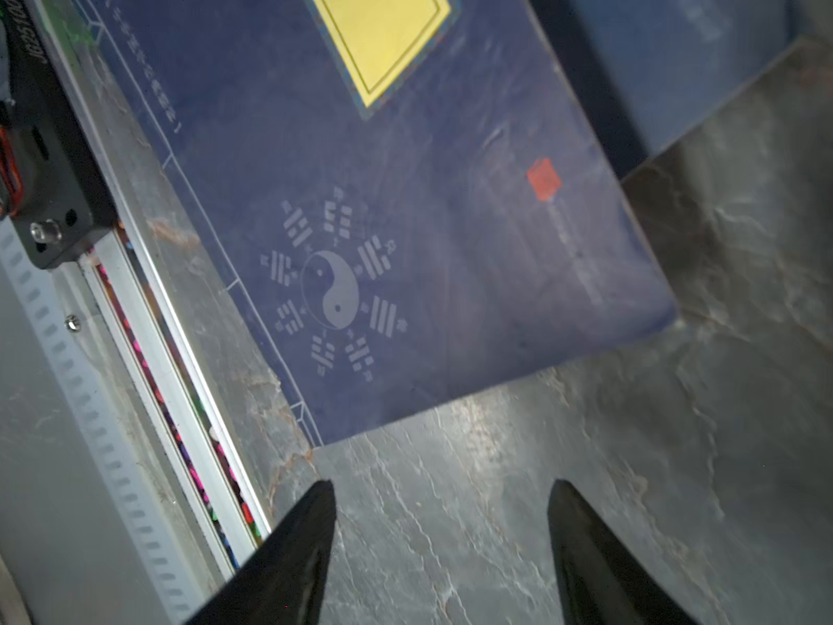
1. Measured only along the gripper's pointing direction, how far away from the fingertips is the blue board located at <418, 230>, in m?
0.027 meters.
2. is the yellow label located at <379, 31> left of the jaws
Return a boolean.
True
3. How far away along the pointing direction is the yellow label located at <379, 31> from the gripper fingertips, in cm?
4.4 centimeters.
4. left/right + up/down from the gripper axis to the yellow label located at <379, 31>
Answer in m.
Left: 0.013 meters, up: 0.104 meters.
